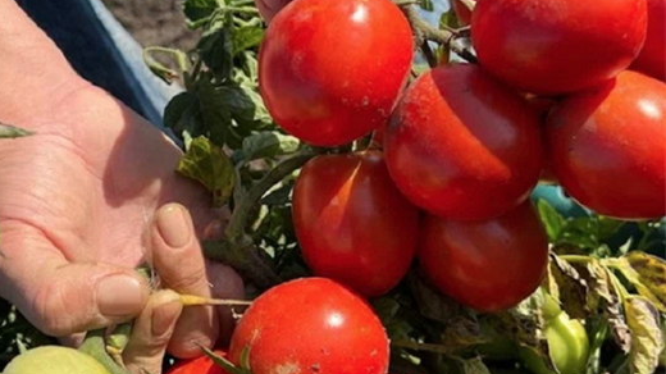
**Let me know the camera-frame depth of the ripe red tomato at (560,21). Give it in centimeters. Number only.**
59.6

